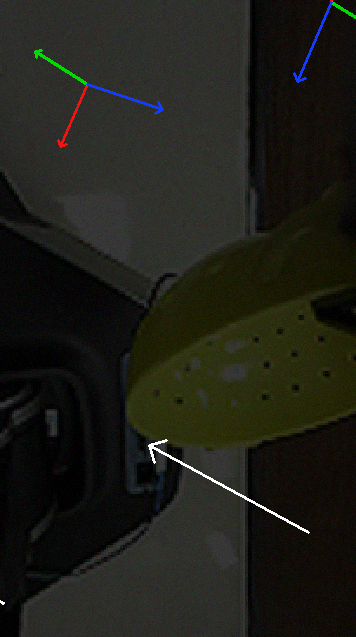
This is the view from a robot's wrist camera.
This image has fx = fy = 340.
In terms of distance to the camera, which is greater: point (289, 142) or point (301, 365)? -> point (289, 142)
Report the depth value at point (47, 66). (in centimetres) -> 58 centimeters
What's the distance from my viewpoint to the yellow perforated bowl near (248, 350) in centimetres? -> 21 centimeters
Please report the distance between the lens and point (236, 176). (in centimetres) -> 74 centimeters
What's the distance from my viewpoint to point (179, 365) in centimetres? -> 21 centimeters
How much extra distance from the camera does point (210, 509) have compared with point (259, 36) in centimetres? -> 35 centimeters
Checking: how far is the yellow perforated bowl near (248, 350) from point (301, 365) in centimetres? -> 3 centimeters
